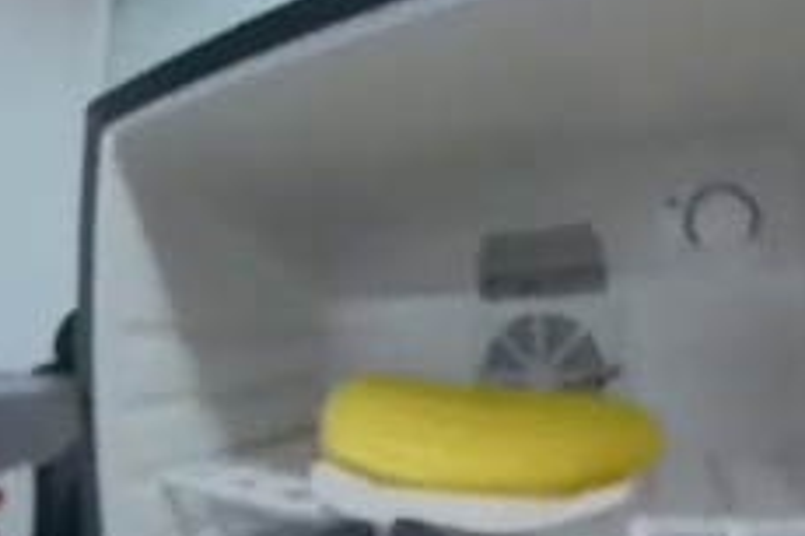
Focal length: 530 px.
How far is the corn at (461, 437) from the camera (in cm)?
22.0
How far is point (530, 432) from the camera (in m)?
0.193
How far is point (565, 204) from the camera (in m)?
0.339
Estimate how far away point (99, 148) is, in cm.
27.0
